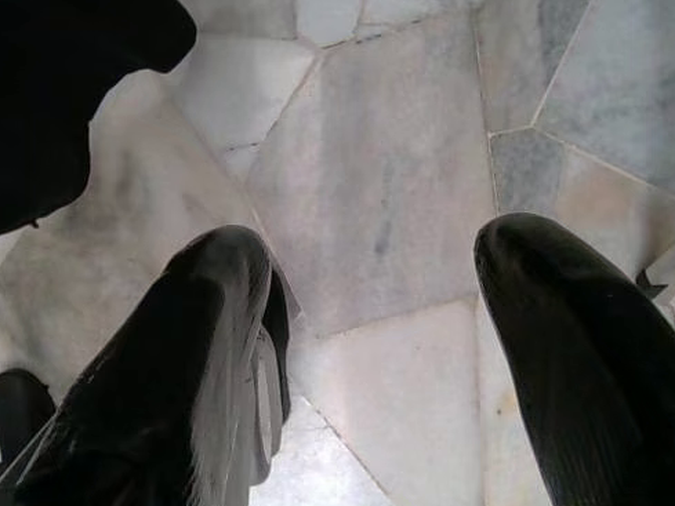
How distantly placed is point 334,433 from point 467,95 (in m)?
0.43

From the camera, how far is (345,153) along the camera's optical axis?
64.6cm

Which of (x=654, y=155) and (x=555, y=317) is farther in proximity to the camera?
(x=654, y=155)

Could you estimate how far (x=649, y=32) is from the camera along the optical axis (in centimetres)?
66.5

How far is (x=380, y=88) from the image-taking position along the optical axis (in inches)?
25.52

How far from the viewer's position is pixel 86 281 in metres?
0.63

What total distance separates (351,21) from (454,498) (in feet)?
1.89

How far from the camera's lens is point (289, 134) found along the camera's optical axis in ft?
2.11

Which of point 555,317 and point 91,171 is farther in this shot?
point 91,171

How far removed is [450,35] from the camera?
653 millimetres

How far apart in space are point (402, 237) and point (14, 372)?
1.570 ft

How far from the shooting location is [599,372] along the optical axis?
64mm

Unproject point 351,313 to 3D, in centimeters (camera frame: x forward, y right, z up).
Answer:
(64.7, 1.5, -7.0)

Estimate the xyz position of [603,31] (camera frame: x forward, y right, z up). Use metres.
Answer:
(0.662, 0.311, 0.260)

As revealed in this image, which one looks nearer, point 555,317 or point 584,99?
point 555,317

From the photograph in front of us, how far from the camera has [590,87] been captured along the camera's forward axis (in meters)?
0.66

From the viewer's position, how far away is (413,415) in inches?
25.72

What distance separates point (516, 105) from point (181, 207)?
0.41 m

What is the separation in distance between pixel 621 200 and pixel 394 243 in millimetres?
275

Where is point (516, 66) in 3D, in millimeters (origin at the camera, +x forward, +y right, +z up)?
(657, 209, 218)

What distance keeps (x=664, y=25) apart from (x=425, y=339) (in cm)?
46.3
